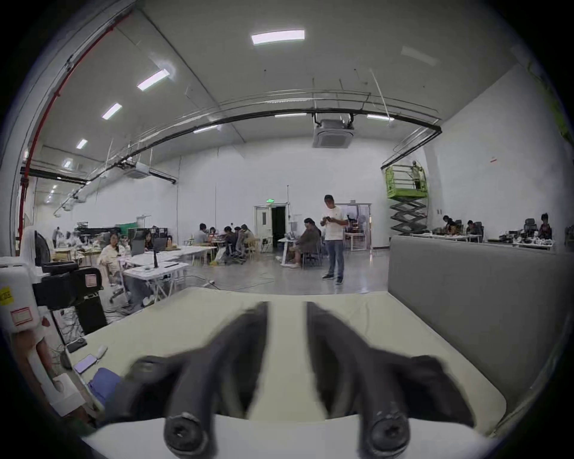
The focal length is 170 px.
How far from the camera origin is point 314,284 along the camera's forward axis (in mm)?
3195

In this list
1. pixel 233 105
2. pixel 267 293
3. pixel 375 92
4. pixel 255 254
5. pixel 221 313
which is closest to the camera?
pixel 221 313

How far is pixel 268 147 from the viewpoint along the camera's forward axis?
24.240ft

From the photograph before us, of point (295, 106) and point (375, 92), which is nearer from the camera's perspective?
point (375, 92)

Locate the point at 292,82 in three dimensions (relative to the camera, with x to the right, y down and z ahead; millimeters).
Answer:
(157, -4140, 3611)

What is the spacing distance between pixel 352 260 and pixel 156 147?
10134mm

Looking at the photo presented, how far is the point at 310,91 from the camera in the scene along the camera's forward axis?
3873 millimetres

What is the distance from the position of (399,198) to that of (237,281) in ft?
21.218

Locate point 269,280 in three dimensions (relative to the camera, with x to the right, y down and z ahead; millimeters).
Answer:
(-369, 1080, 3484)

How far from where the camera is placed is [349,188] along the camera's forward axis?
23.114 feet

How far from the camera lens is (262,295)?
145.5cm

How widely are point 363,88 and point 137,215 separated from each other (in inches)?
519.45

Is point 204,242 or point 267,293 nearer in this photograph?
point 267,293

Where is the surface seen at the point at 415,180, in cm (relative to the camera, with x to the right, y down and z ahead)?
(534.3, -203.1, 558.1)

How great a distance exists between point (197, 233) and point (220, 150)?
196.44 inches

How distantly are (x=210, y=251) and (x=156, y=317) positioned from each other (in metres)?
4.511

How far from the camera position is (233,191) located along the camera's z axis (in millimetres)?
7559

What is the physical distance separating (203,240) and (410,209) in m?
7.787

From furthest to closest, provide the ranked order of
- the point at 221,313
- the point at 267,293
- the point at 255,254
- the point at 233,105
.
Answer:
the point at 255,254 → the point at 233,105 → the point at 267,293 → the point at 221,313

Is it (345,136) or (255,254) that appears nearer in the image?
(345,136)

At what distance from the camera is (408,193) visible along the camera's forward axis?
540.1cm

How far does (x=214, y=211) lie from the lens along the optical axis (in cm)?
765.4

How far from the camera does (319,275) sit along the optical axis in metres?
3.784
